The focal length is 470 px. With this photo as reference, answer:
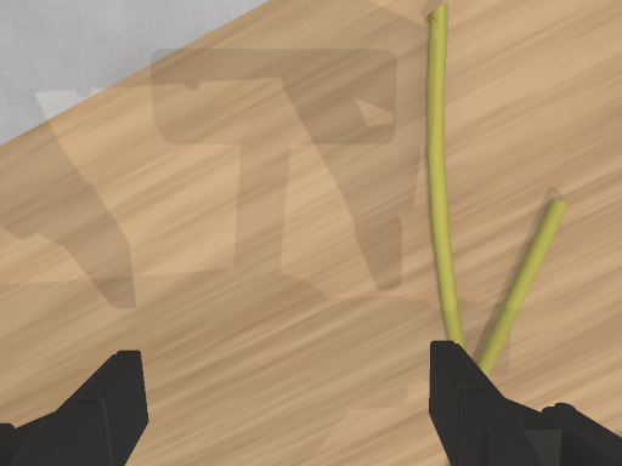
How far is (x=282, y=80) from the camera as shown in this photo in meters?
0.173

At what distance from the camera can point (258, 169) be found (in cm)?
17.9

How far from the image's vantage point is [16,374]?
19.2 cm

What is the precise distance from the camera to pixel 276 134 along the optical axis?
0.177 m

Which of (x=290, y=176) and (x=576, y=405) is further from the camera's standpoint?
(x=576, y=405)

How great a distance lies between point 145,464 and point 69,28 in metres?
0.176

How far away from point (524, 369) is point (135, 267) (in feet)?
0.545

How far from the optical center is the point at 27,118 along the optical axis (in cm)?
17.2

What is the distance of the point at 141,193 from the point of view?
0.179 metres

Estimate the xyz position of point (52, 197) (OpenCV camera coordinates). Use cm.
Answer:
(-9.7, -1.3, 17.8)

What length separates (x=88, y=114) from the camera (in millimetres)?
172

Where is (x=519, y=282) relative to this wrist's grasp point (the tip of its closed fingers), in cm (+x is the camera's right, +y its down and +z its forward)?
(9.0, -3.0, 3.2)

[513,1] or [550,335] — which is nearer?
[513,1]

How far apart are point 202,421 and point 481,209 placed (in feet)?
0.474

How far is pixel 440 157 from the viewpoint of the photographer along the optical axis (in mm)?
175

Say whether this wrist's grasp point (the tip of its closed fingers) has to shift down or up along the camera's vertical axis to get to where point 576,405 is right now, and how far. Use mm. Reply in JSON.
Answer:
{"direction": "down", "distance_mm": 26}

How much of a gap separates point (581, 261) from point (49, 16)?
0.723 ft

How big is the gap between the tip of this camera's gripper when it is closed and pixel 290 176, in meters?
0.075

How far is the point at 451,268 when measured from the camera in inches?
7.26

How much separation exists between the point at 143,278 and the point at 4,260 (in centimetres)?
5.3

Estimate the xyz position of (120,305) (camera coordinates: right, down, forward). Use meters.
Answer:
(-0.075, 0.029, 0.188)

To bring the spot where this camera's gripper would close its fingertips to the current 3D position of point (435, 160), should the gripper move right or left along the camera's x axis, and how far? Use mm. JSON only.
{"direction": "right", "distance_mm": 54}

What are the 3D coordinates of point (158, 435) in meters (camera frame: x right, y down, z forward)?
(-0.065, 0.086, 0.201)

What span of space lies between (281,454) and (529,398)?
11.0cm
